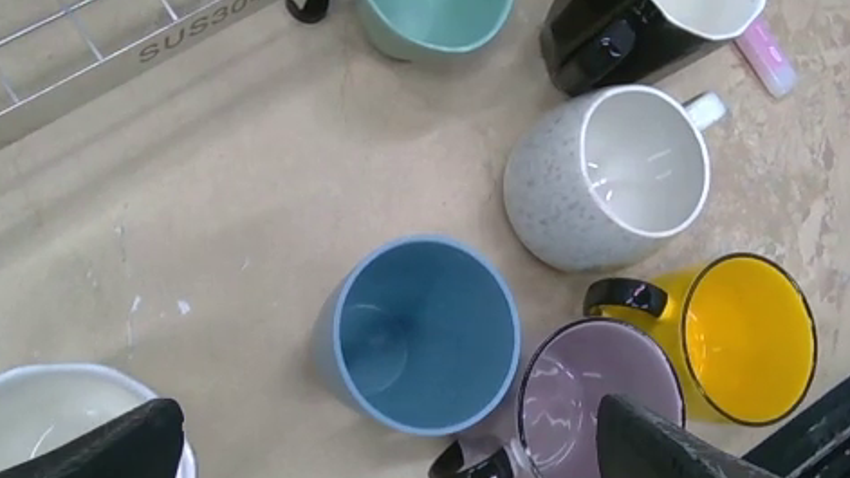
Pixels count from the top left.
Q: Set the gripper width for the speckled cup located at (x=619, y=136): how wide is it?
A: 105 mm
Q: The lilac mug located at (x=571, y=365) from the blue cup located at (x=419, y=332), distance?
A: 83 mm
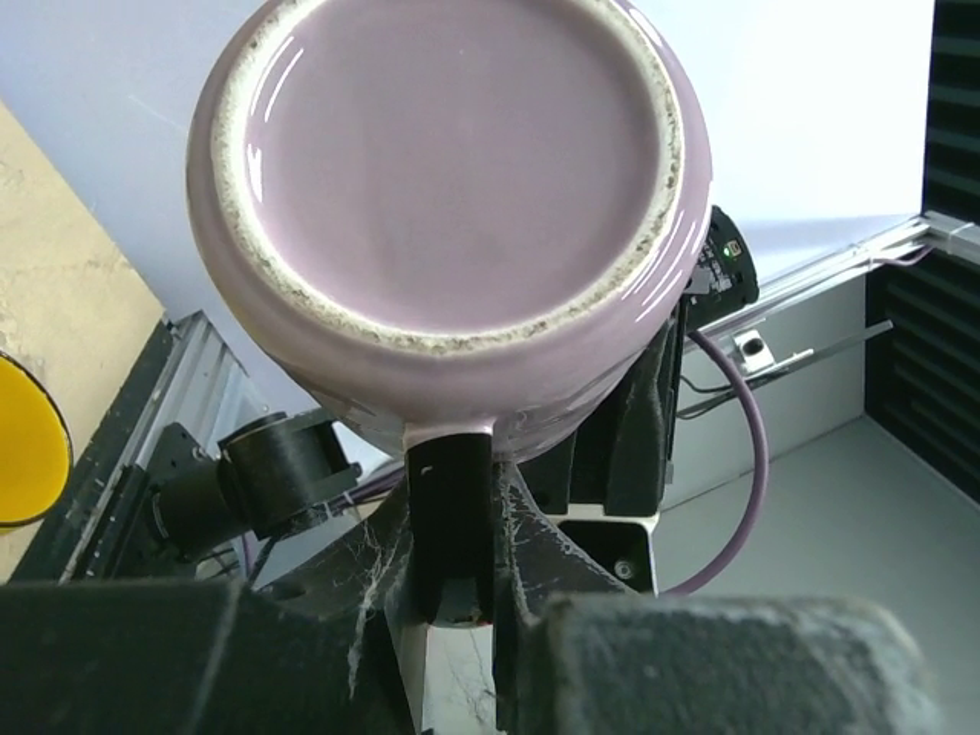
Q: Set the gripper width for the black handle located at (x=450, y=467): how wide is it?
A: 13 mm
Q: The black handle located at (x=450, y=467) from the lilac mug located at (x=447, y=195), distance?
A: 41 mm
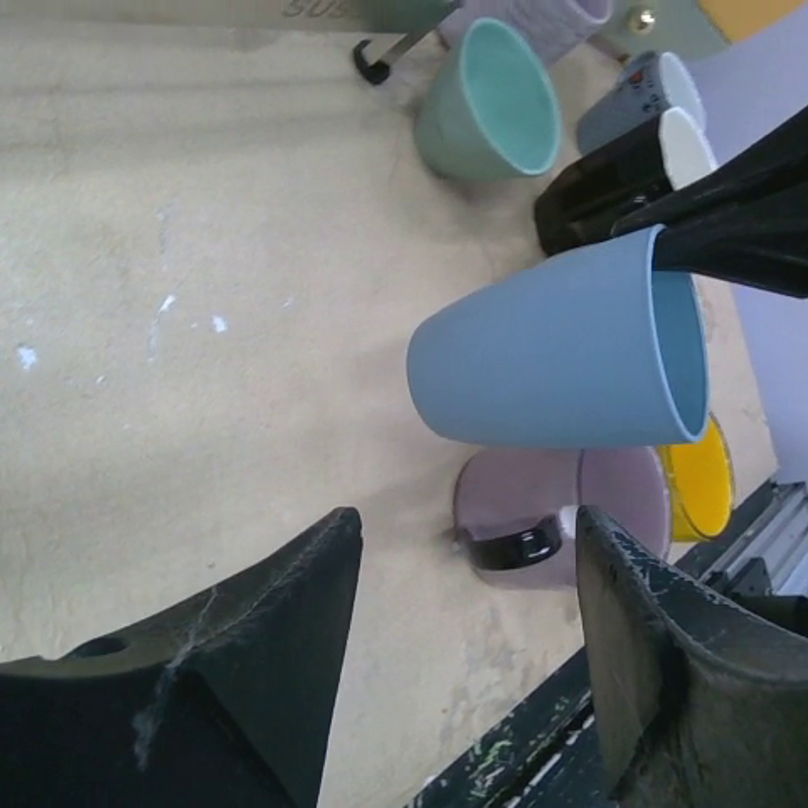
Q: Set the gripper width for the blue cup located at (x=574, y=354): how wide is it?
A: 68 mm
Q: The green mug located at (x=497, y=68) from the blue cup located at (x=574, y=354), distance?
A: 265 mm
